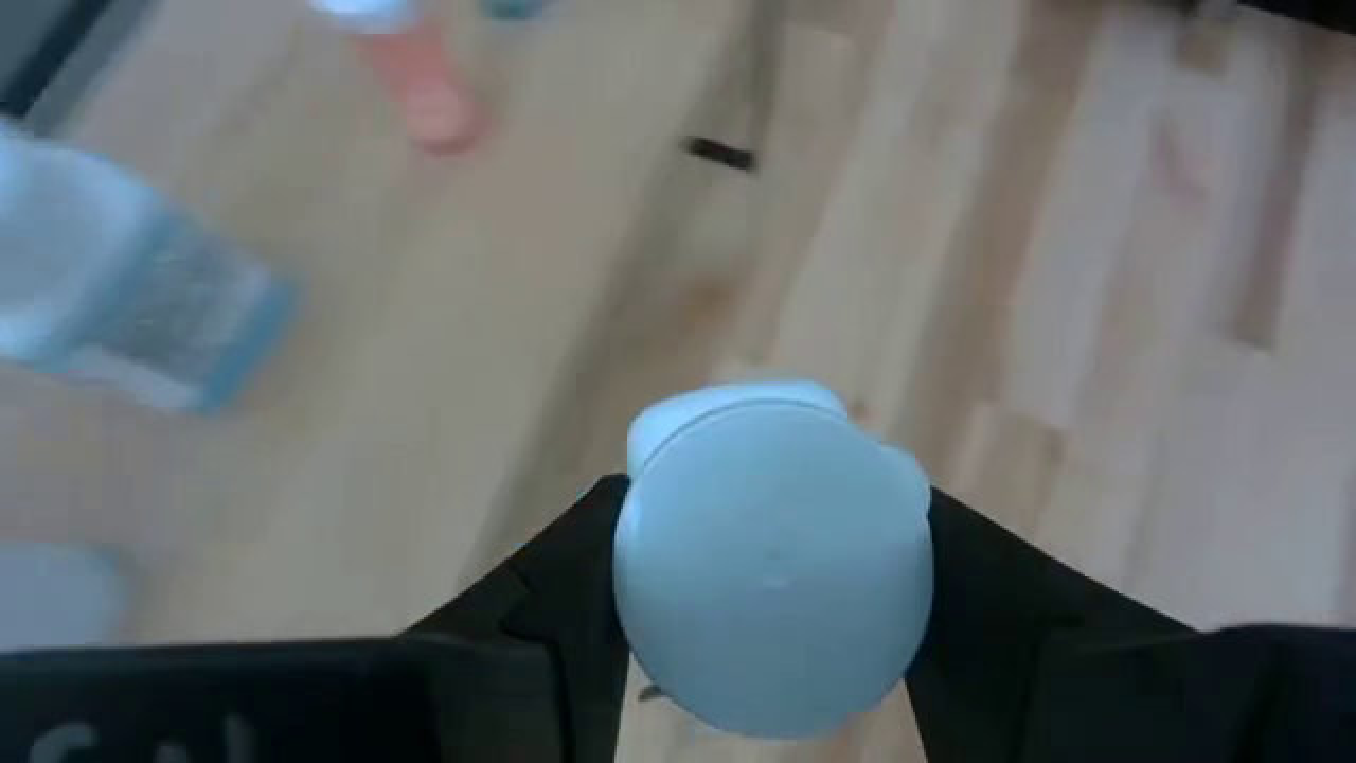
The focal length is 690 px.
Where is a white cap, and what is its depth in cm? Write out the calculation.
Pixel: (774, 537)
Endpoints: (615, 559), (931, 559)
Span in the image = 931 - 615 = 316 px
True span ~ 3.8 cm
Distance from the camera = focal length * true span / span in the image = 690 * 3.8 / 316 = 8.3 cm
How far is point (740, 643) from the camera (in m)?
0.080
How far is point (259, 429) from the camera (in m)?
0.201
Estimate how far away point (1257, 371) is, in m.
0.348
